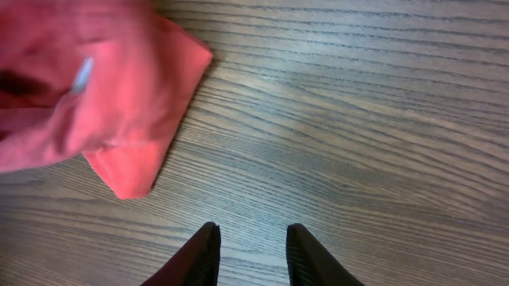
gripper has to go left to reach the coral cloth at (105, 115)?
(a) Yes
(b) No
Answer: (a)
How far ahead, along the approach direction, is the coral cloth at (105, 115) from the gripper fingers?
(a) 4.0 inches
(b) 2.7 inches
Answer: (a)
